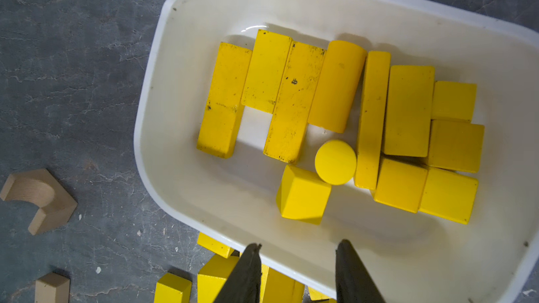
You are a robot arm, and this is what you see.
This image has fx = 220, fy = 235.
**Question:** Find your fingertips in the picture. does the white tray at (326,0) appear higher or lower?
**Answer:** higher

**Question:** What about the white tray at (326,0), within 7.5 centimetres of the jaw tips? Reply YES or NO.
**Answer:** NO

